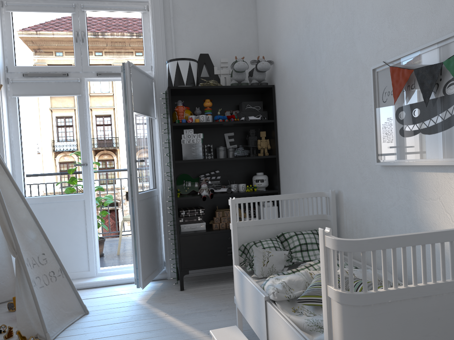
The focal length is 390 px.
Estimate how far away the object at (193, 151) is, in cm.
334.4
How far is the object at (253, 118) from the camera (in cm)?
341.7
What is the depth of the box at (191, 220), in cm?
342.4
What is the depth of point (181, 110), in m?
3.268
